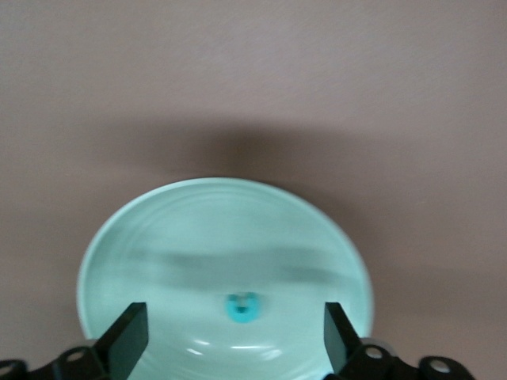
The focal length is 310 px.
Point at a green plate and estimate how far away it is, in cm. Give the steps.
Location: (234, 263)
Edge pixels: (78, 279), (368, 279)
Size in pixels = 368 − 78 = 290 px
Physical size ≈ 18.8 cm
Distance from the camera = focal length × physical size / size in pixels = 310 × 18.8 / 290 = 20.1 cm
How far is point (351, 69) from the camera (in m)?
0.184
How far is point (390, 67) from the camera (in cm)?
18.3
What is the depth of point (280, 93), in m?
0.189
